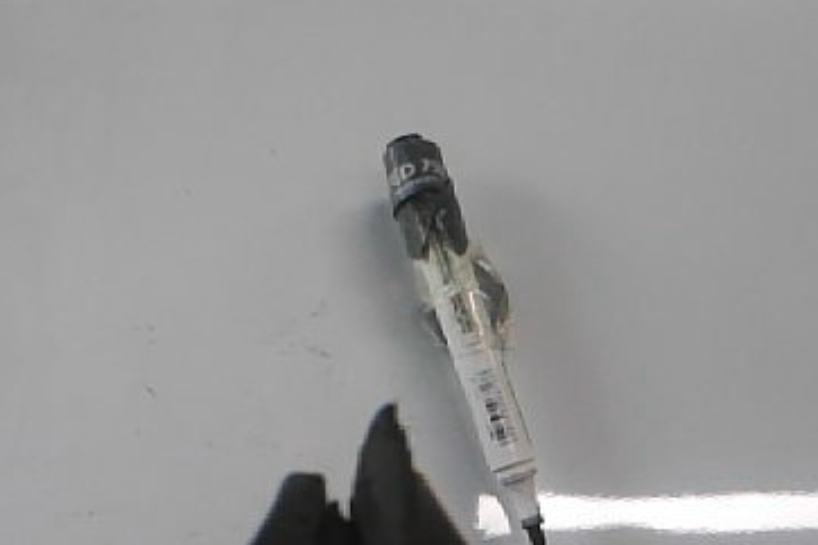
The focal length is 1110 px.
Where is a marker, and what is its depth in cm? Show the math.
Position in the image: (459, 286)
Opposite edges: (402, 136), (534, 478)
Span in pixels = √((534 − 402)² + (478 − 136)²) = 367 px
Actual span ≈ 11.7 cm
Depth = focal length × actual span ÷ span in pixels = 1110 × 11.7 ÷ 367 = 35.4 cm
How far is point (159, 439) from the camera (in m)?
0.37
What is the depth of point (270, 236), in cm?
38.3
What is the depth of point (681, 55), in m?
0.39
